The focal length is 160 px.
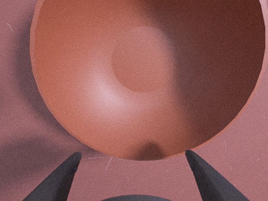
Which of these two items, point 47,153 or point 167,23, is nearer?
point 167,23

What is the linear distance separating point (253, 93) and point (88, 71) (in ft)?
0.489

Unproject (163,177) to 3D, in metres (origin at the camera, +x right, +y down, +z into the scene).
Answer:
(0.049, 0.129, 0.258)

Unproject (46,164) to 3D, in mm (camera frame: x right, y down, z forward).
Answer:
(-139, 101, 246)

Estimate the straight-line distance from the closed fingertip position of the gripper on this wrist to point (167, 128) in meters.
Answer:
0.054

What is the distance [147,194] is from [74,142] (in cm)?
16.5

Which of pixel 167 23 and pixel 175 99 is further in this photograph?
pixel 175 99

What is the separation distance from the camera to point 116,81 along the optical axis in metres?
0.177

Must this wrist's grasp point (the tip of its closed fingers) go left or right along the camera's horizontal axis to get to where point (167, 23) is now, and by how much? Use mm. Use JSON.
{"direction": "right", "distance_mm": 32}

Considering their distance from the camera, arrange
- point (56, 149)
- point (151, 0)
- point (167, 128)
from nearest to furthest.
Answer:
point (151, 0) < point (167, 128) < point (56, 149)

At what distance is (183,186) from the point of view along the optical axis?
0.268 meters

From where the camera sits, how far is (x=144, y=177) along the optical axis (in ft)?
0.848

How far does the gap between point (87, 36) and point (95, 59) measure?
25 mm

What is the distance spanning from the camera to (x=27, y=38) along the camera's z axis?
0.528 ft

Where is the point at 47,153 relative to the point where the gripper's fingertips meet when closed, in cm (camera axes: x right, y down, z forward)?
(-13.1, 3.4, 9.8)

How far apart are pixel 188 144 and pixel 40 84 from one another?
0.143 meters

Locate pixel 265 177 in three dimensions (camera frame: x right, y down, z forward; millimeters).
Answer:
(217, 128, 256)

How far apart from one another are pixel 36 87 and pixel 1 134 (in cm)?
10.1

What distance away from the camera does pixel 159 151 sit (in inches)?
6.31

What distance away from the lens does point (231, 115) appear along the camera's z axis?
0.447 feet

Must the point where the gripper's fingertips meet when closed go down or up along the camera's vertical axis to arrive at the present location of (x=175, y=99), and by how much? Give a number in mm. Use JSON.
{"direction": "up", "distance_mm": 47}

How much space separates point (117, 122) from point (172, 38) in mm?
106

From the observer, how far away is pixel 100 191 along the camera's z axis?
27.7cm

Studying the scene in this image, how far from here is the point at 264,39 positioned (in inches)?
4.14

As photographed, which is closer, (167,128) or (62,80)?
(62,80)

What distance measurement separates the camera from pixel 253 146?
0.226 meters

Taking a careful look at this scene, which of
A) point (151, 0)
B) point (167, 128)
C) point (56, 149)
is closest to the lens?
point (151, 0)
